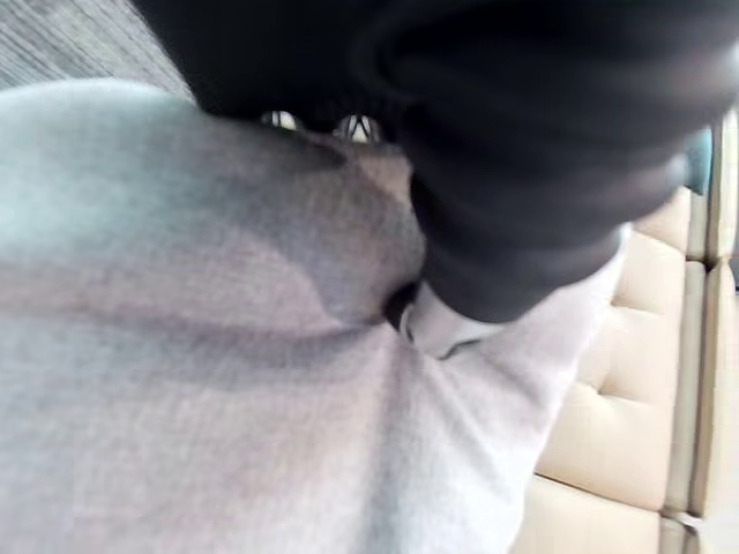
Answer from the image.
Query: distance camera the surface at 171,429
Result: That's 3.8 inches.
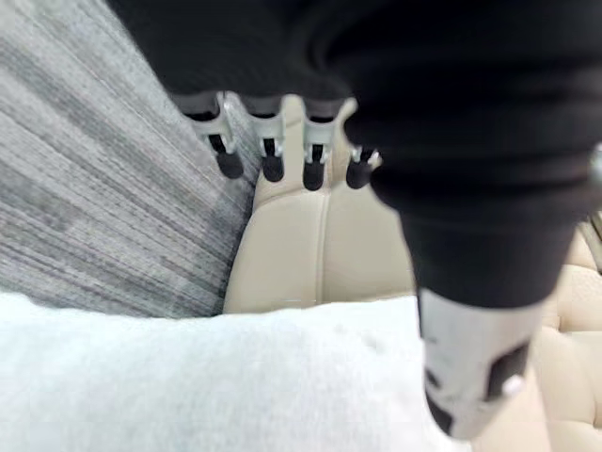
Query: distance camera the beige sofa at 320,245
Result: That's 13.7 inches.
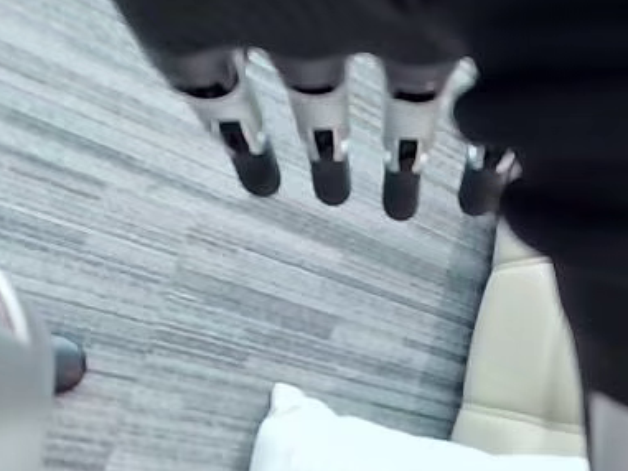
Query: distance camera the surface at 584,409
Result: That's 2.5 inches.
